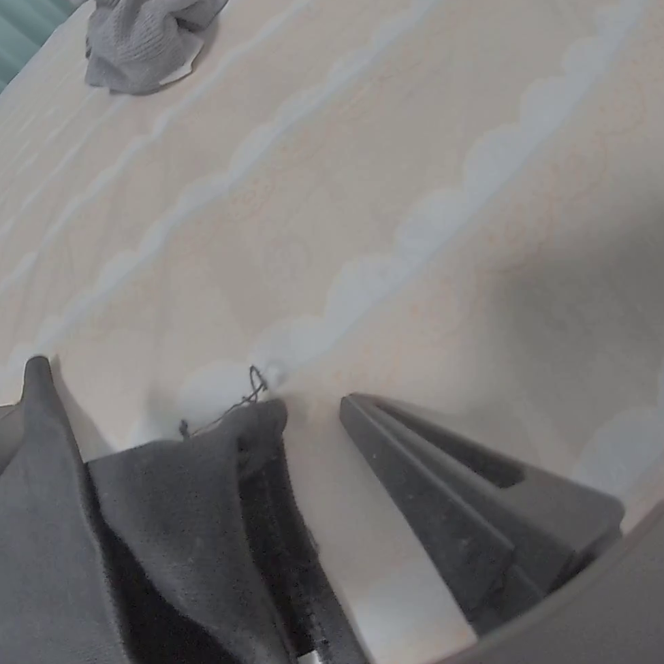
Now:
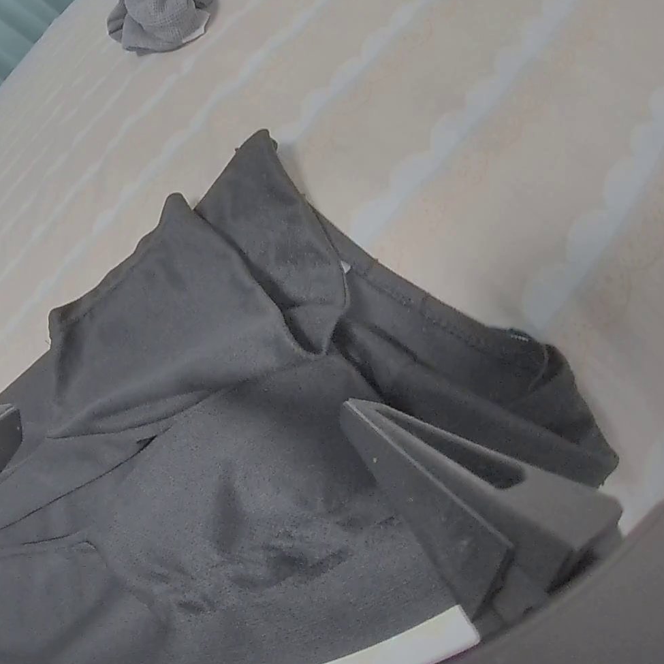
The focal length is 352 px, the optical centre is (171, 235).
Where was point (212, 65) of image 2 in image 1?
[191, 136]
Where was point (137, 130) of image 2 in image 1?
[79, 223]
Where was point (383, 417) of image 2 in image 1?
on the gripper
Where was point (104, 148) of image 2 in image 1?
[42, 235]
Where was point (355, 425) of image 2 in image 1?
on the gripper
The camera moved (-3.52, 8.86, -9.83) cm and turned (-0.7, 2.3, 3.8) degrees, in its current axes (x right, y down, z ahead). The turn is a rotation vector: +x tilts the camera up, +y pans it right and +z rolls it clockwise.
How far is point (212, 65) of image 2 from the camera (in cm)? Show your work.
Same point in image 1: (191, 136)
Lens distortion: too large to triangulate
Depth ≈ 28.0 cm
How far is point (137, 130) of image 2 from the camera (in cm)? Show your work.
Same point in image 1: (79, 223)
Lens distortion: small
Without the rotation = (79, 223) rotated by (0.7, -2.3, -3.8) degrees = (63, 225)
Parallax in y = 225 − 130 = 95 px
Pixels from centre = 225 − 235 = -10 px
Depth = (focal length × move down − pixels from centre × move ahead) ÷ parallax = (352 × 8.86 − (-10) × (-9.83)) ÷ 95 = (3118.72 − 98.3) ÷ 95 = 3020.42 ÷ 95 = 31.8 cm
